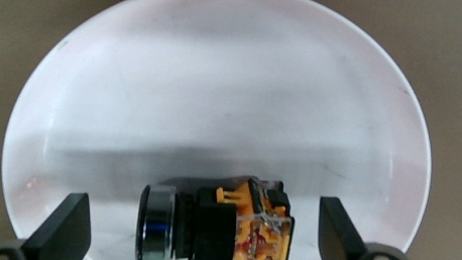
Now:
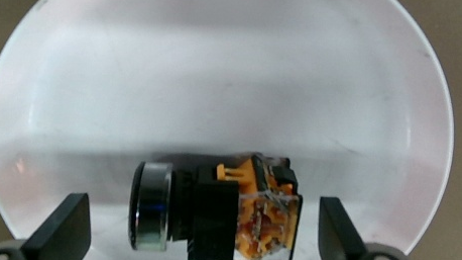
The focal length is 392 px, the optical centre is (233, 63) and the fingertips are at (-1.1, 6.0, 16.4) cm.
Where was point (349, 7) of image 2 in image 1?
[337, 47]
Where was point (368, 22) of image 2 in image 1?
[354, 60]
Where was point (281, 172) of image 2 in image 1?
[275, 195]
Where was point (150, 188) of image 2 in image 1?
[156, 210]
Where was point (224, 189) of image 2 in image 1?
[223, 211]
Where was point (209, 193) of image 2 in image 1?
[209, 215]
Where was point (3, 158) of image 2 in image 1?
[20, 175]
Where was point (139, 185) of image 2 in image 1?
[146, 207]
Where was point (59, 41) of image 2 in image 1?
[74, 74]
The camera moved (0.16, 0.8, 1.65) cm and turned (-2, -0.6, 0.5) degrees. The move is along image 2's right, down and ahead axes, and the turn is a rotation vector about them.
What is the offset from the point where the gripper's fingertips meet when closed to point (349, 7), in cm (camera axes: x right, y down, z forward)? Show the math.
Same point in image 1: (337, 47)
Lens distortion: small
Corrected for the turn = (337, 47) rotated by (2, 0.6, -0.5) degrees = (341, 32)
Parallax in y = 32 − 7 = 25 px
Pixels from centre = 32 − 63 = -31 px
Depth = (focal length × move down − pixels from centre × move ahead) ÷ parallax = (392 × 0.8 − (-31) × 1.65) ÷ 25 = (313.6 − (-51.15)) ÷ 25 = 364.75 ÷ 25 = 14.6 cm
Right of the camera = (x − centre x) × depth ÷ focal length = (349 − 233) × 14.6 ÷ 392 = 4.3 cm
Down from the camera = (y − centre y) × depth ÷ focal length = (7 − 63) × 14.6 ÷ 392 = -2.1 cm
From the fingertips = (right, down, depth) − fingertips = (4.3, -2.1, 14.6) − (-1.1, 6.0, 16.4) = (5.4, -8.1, -1.8) cm
Is that point where the fingertips would close? no
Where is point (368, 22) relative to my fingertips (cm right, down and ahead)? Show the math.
Same point in image 1: (354, 60)
Lens distortion: small
Corrected for the turn = (354, 60) rotated by (2, 0.6, -0.5) degrees = (359, 45)
Parallax in y = 45 − 22 = 23 px
Pixels from centre = 45 − 63 = -18 px
Depth = (focal length × move down − pixels from centre × move ahead) ÷ parallax = (392 × 0.8 − (-18) × 1.65) ÷ 23 = (313.6 − (-29.7)) ÷ 23 = 343.3 ÷ 23 = 14.9 cm
Right of the camera = (x − centre x) × depth ÷ focal length = (368 − 233) × 14.9 ÷ 392 = 5.1 cm
Down from the camera = (y − centre y) × depth ÷ focal length = (22 − 63) × 14.9 ÷ 392 = -1.6 cm
From the fingertips = (right, down, depth) − fingertips = (5.1, -1.6, 14.9) − (-1.1, 6.0, 16.4) = (6.2, -7.6, -1.5) cm
Is that point where the fingertips would close? no
